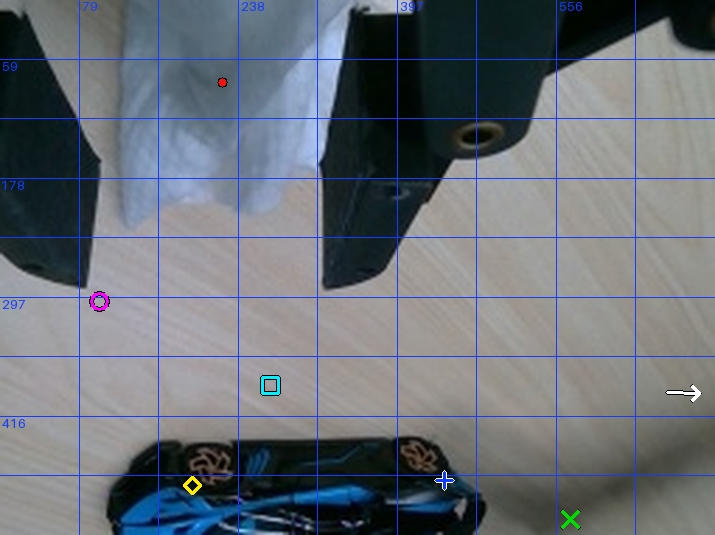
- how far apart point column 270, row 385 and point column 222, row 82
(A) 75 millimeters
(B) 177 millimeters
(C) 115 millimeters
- (C)
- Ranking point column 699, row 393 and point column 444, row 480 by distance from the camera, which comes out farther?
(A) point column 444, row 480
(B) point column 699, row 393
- (B)
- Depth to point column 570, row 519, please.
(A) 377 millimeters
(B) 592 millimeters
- (A)
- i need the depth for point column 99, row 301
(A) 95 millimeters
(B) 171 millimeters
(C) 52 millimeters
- (B)
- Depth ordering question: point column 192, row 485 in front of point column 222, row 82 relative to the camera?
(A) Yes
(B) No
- (B)
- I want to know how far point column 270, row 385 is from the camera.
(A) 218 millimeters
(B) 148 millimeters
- (A)
